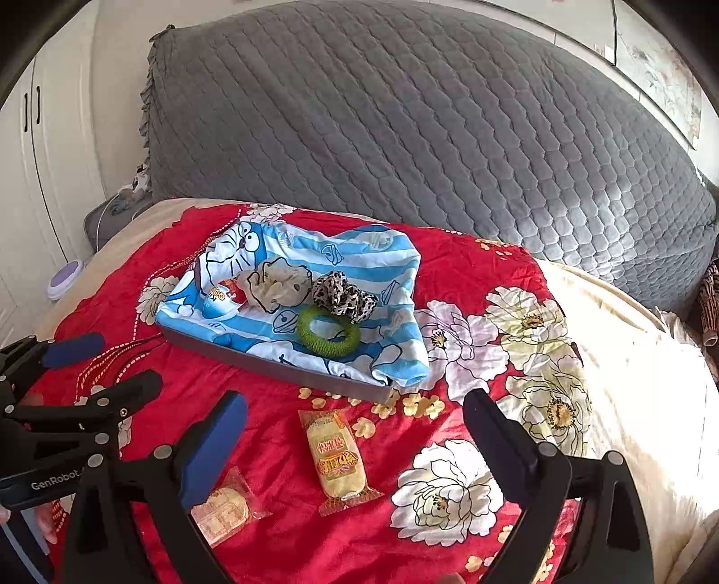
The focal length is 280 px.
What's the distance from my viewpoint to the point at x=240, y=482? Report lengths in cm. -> 19.4 centimetres.
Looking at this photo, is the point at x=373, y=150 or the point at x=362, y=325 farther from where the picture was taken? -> The point at x=373, y=150.
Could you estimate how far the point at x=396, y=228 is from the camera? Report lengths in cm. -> 51.2 centimetres.
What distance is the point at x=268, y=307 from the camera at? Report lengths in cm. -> 31.4 centimetres.
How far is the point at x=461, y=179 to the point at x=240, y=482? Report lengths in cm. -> 64.1 centimetres.
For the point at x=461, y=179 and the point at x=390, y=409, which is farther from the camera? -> The point at x=461, y=179.
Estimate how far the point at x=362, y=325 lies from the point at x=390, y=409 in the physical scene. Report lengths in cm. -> 11.5 centimetres.
